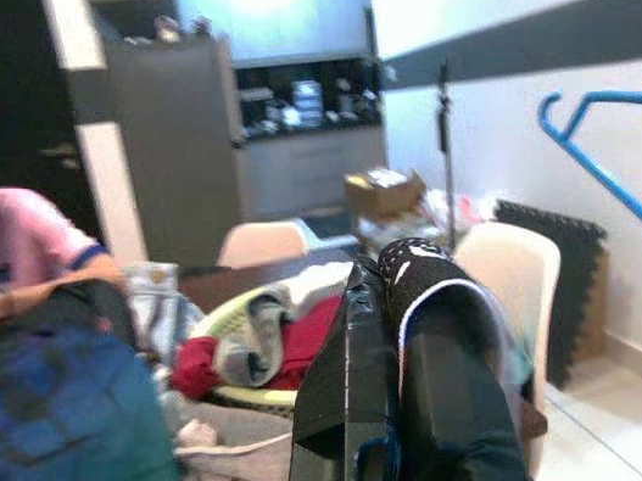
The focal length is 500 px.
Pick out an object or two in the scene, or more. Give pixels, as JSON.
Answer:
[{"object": "kitchen counter", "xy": [306, 155]}]

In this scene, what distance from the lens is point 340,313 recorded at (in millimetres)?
85

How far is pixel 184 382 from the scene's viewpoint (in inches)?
17.23

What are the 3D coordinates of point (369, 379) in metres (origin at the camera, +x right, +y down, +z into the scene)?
(0.007, 0.019, 0.069)

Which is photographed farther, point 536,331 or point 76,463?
point 536,331

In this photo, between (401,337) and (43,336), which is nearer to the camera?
(401,337)

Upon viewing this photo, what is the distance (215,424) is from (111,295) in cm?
21.4

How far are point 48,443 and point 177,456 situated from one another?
0.096 metres

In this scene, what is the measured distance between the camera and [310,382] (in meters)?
0.076

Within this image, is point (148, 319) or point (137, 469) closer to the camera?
point (137, 469)

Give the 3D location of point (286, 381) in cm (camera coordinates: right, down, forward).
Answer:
(-2.9, 11.9, 42.4)

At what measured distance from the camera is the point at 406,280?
81 millimetres

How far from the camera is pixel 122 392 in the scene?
0.372 metres

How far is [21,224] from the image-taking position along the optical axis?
101.1 cm

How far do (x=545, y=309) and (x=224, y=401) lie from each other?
52.9 centimetres

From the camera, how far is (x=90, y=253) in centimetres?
102.3

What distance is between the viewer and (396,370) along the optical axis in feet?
0.233

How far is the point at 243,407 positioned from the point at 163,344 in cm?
14.9
